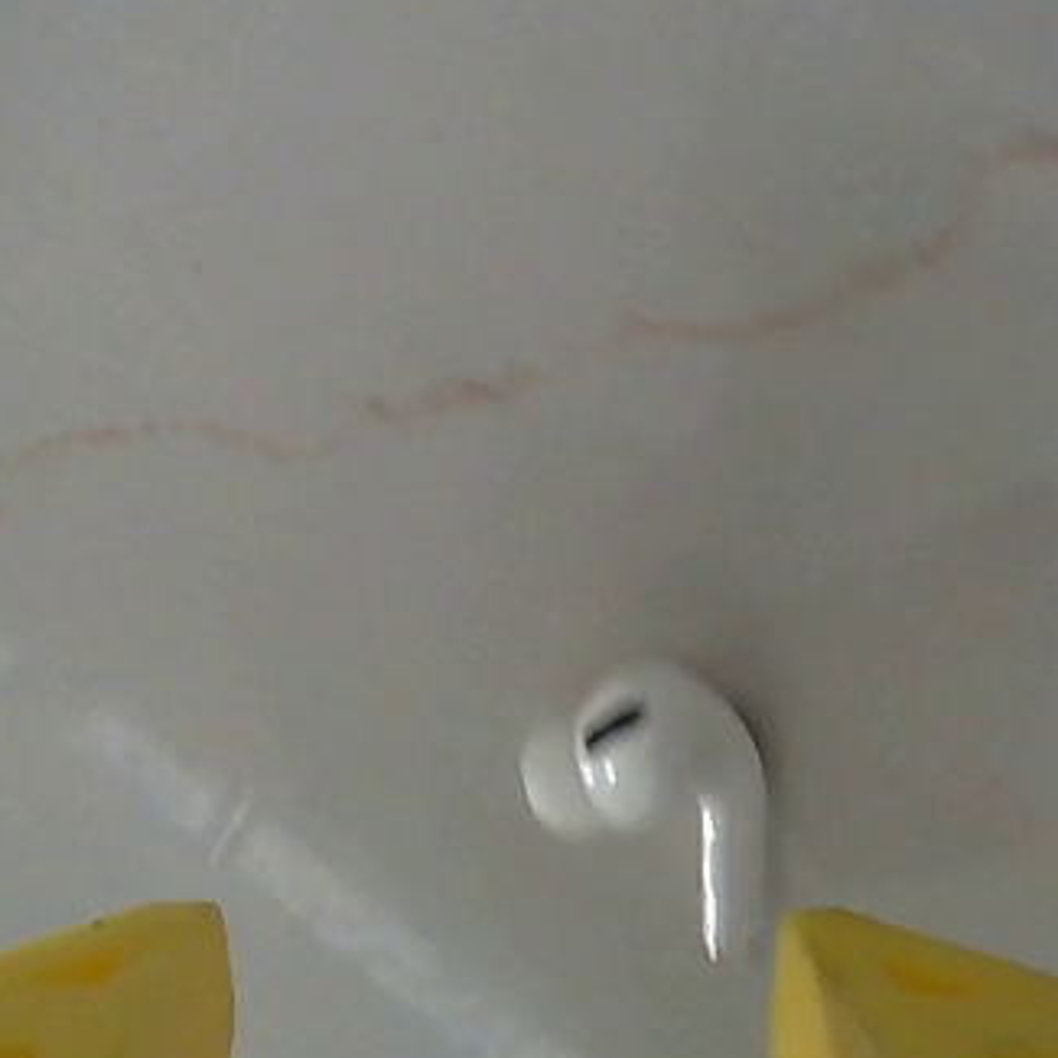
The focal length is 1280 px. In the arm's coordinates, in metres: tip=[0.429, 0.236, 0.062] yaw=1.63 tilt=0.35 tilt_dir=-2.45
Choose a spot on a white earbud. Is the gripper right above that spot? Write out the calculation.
White earbud: pixel (652, 737)
Where the gripper would land: (588, 750)
Offset right in the image ~ 0.007 m
Offset up in the image ~ 0.003 m
Image right, in the arm's axes = (cos(yaw), sin(yaw)) = (cos(1.63), sin(1.63)) = (-0.059, 0.998)
Image up, in the arm's axes = (-sin(yaw), cos(yaw)) = (-0.998, -0.059)
Move = offset right * image right + offset up * image up = 0.007 * (-0.059, 0.998) + 0.003 * (-0.998, -0.059) = (-0.003, 0.007) m
New position = tip + move = (0.429, 0.236) + (-0.003, 0.007) = (0.426, 0.243) m
Length of the move = sqrt((-0.003)**2 + 0.007**2) = 0.008 m
Lined up (within 0.02 m)? 0.008 < 0.02, so yes
